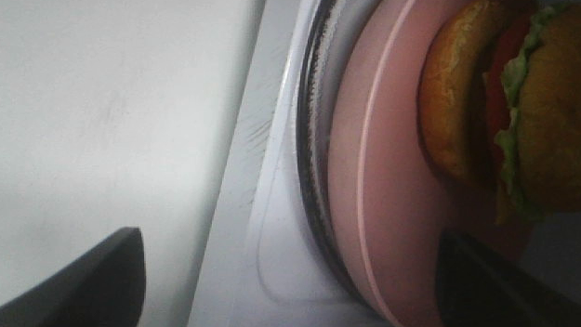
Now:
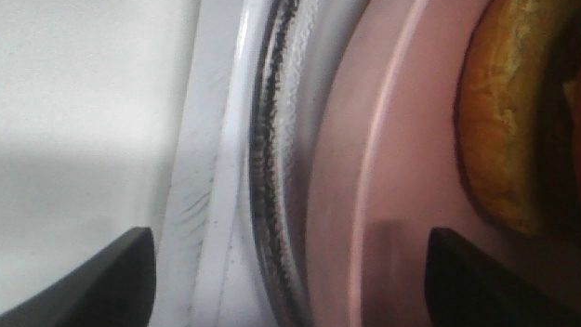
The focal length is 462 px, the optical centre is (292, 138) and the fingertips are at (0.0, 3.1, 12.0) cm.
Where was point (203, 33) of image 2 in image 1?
[268, 18]
